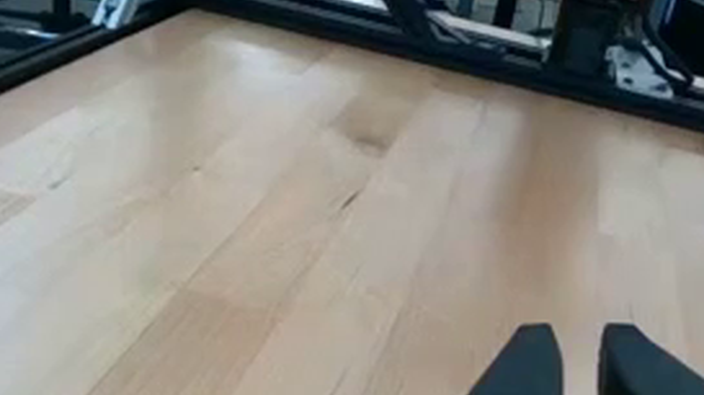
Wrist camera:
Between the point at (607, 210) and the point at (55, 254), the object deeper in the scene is the point at (607, 210).
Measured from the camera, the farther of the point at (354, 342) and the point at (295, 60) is the point at (295, 60).
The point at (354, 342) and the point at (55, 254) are 14.4 cm apart.
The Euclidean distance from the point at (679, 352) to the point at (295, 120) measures 30.7 cm.
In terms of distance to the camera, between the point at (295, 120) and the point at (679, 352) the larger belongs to the point at (295, 120).
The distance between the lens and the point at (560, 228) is 49.4 cm.
